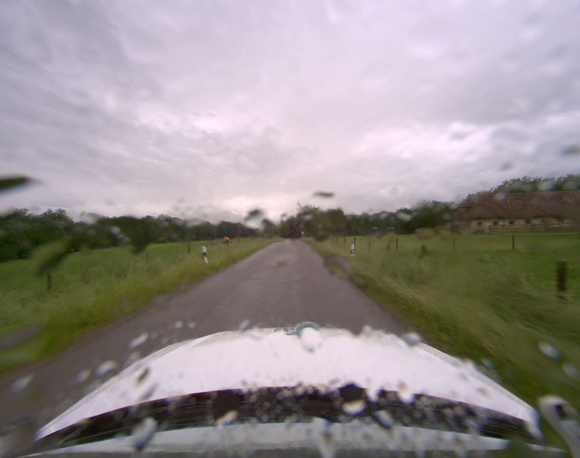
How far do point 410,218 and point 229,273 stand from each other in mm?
68297

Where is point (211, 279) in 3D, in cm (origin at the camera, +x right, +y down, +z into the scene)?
(-278, 176, 903)

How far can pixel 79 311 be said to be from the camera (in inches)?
183

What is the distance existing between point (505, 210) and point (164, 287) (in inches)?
2321

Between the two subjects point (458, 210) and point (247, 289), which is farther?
point (458, 210)

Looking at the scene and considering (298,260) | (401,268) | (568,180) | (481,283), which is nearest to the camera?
(481,283)

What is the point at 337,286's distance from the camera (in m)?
7.16

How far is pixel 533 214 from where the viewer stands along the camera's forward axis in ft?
150

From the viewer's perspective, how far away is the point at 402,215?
71.4 m

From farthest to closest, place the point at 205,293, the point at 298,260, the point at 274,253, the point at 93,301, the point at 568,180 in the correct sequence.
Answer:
the point at 568,180 → the point at 274,253 → the point at 298,260 → the point at 205,293 → the point at 93,301

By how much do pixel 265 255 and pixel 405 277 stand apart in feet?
37.5

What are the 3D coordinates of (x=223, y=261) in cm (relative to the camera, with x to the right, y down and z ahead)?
(-342, 167, 1323)

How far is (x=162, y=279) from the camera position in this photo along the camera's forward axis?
7391 mm

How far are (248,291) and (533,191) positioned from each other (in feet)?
254

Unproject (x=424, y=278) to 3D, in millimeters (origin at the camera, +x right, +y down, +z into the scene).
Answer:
(3414, 1238, 6531)

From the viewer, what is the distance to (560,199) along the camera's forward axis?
160ft

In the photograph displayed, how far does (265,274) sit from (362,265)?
3.58 meters

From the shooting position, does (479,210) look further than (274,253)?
Yes

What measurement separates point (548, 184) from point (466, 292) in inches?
3215

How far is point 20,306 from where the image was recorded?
4807 millimetres

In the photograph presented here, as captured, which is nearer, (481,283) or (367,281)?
(481,283)

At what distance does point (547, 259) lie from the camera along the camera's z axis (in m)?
13.0

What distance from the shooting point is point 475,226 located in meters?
46.4
